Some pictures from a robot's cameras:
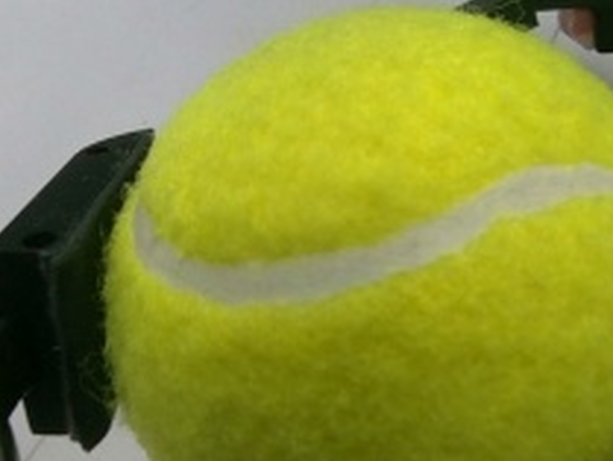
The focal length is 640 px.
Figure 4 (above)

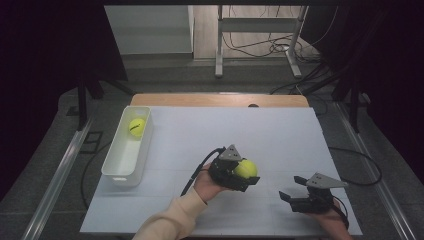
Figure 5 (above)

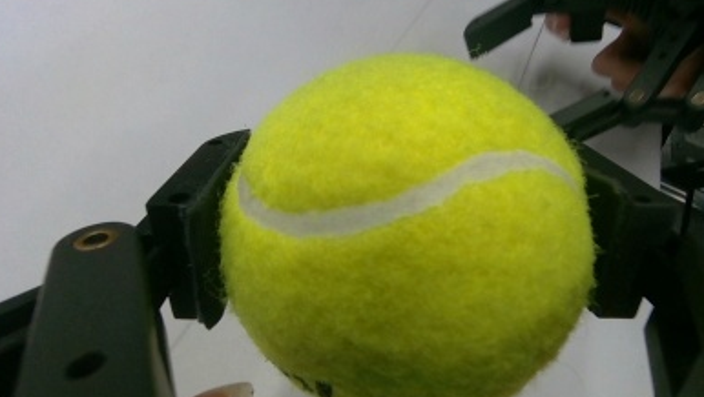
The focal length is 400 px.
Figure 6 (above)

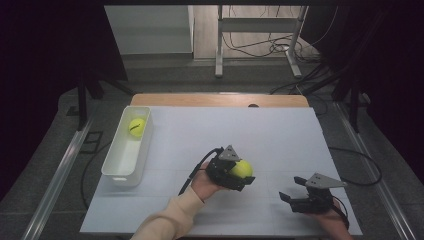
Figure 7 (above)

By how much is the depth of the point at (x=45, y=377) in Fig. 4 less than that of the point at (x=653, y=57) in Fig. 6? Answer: 0.098 meters
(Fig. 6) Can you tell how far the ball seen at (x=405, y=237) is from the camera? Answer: 0.056 meters
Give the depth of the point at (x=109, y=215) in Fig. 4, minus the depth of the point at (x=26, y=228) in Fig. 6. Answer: -0.096 meters
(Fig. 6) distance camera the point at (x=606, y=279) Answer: 0.080 meters
